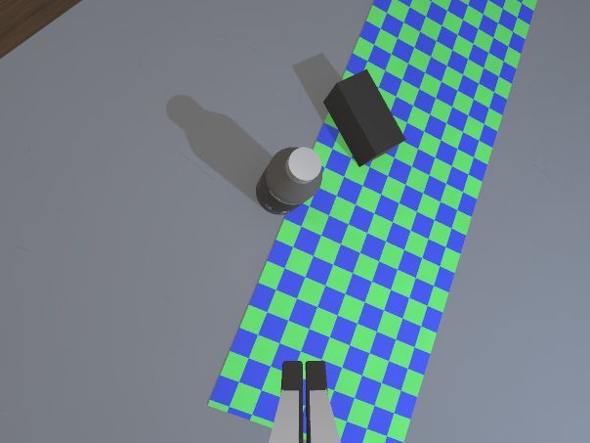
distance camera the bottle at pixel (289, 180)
Approximately 0.370 metres
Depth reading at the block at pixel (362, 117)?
Approximately 0.454 metres
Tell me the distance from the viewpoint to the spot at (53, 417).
Approximately 0.391 metres
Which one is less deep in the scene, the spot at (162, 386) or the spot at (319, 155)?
The spot at (162, 386)
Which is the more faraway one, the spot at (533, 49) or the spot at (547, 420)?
The spot at (533, 49)
